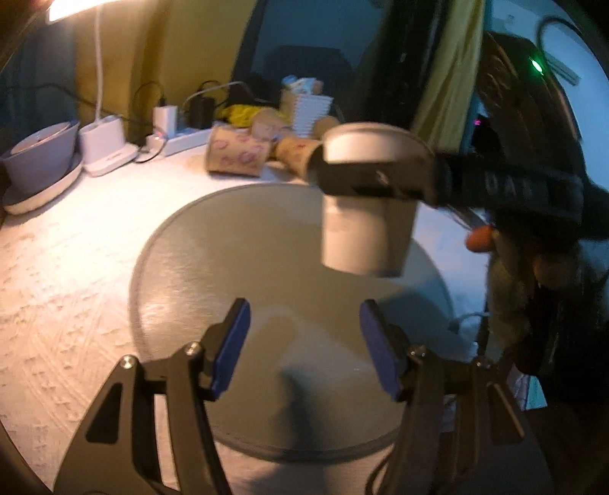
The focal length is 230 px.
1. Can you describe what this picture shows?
A gripper's two jaws point over a round grey mat on a white-covered table, while a second dark gripper on the right holds a pale cup, with more cups, a pot and cables at the back.
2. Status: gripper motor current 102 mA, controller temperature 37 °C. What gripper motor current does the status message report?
102 mA
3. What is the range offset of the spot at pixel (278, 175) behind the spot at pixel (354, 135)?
9.3 inches
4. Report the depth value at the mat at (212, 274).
7.0 inches
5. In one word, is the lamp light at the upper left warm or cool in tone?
Warm
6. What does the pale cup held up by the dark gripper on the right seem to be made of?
Paper or plastic
